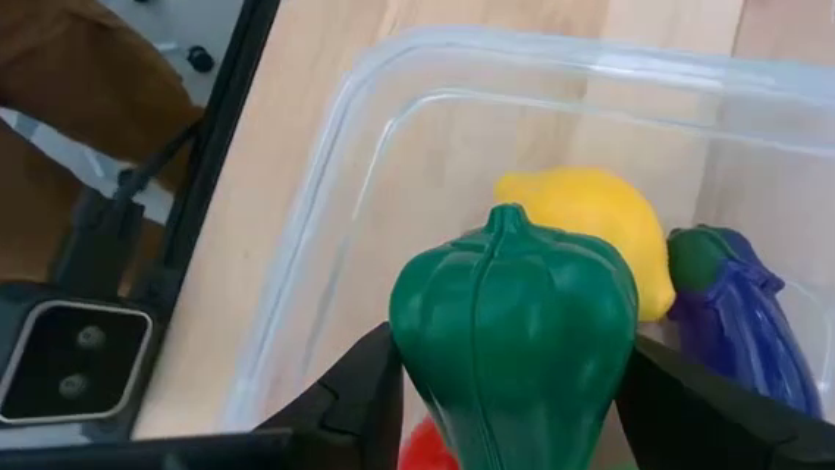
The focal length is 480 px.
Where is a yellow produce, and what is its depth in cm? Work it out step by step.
Location: (575, 199)
Edges: (539, 173), (670, 281)
Size in pixels = √((670 − 539)² + (281 − 173)²) = 170 px
Actual size ≈ 4.6 cm
Distance = focal length × actual size ÷ size in pixels = 480 × 4.6 ÷ 170 = 13.0 cm
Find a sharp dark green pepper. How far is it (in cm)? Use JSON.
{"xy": [514, 315], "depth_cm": 8.1}
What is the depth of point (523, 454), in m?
0.092
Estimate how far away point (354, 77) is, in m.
0.202
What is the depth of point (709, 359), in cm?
12.3
